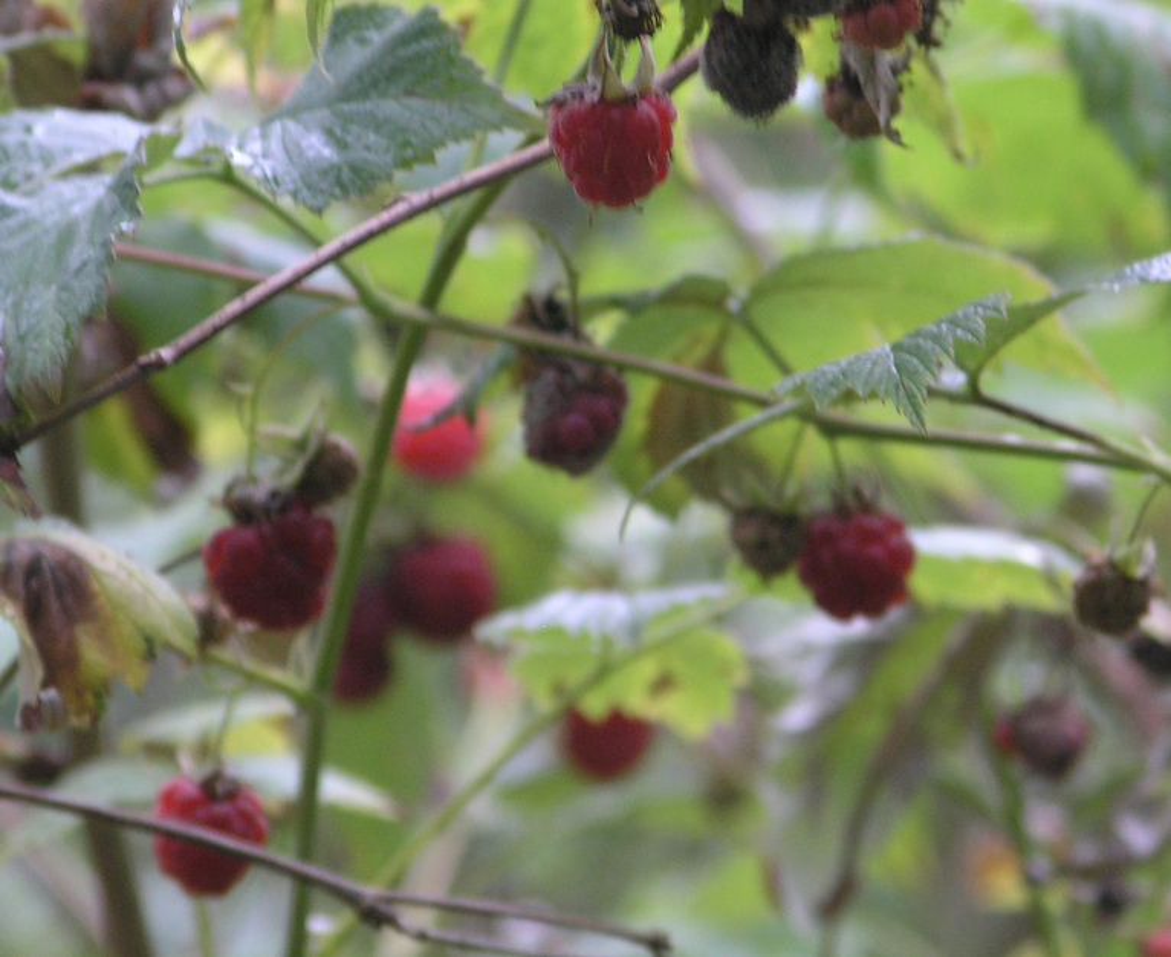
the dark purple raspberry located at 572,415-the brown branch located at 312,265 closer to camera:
The brown branch.
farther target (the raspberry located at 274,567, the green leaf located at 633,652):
The green leaf.
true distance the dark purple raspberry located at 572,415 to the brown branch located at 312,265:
5 cm.
